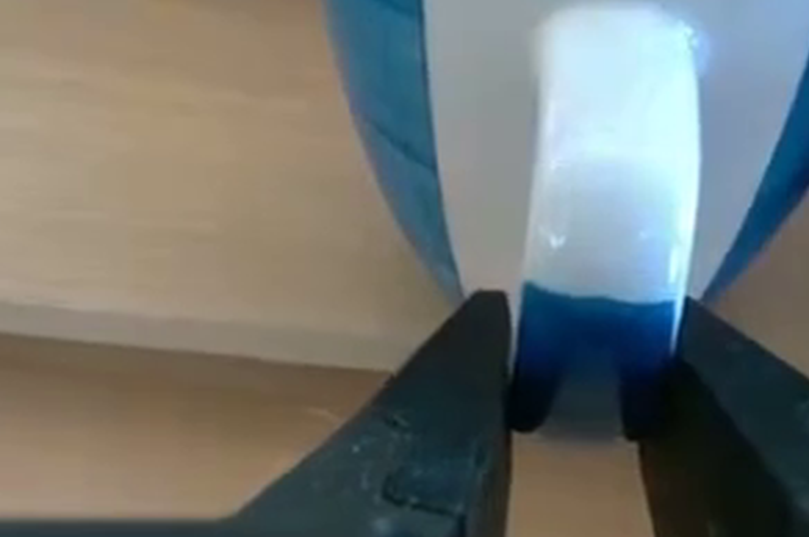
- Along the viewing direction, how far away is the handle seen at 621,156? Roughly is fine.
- 8 cm
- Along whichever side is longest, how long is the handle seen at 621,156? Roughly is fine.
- 4 cm
